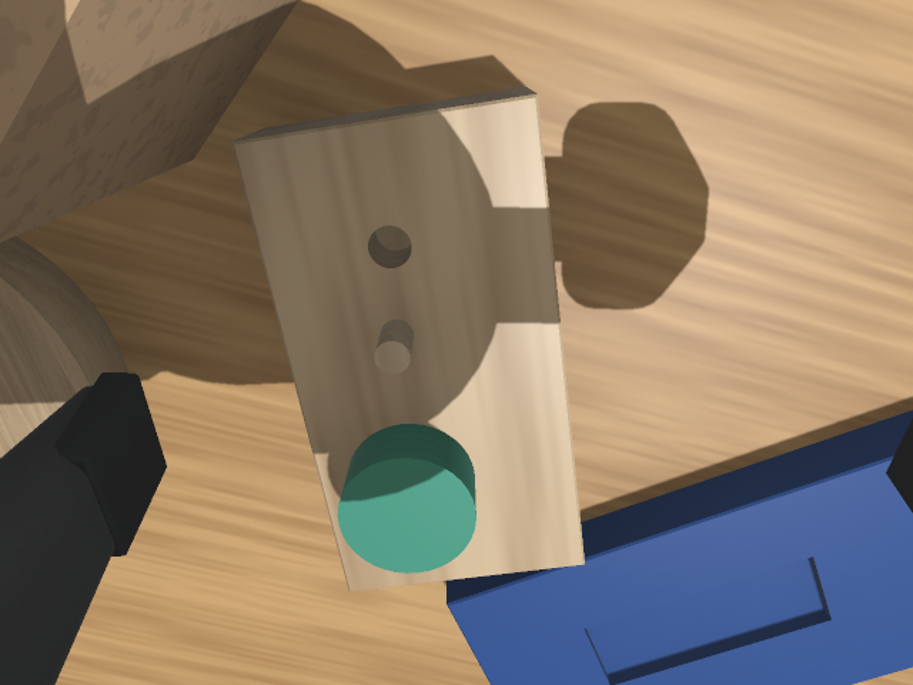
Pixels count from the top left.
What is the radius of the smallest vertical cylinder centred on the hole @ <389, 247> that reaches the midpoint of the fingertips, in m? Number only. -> 0.025
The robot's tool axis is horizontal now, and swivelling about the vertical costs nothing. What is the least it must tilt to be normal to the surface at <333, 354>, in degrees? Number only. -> 90
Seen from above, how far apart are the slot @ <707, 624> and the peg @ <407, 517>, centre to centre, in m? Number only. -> 0.082
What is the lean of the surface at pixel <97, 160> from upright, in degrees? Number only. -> 0
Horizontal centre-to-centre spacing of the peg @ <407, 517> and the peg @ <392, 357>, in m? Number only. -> 0.031
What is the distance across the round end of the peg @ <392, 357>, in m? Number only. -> 0.006
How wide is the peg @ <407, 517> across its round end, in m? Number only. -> 0.025
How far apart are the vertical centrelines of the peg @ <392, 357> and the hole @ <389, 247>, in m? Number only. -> 0.017
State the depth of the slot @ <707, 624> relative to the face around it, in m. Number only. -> 0.003
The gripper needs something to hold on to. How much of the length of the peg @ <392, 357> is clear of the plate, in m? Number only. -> 0.010
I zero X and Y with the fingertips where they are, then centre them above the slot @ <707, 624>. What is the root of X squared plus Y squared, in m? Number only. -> 0.094
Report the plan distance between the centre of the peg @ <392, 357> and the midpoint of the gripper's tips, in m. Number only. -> 0.021
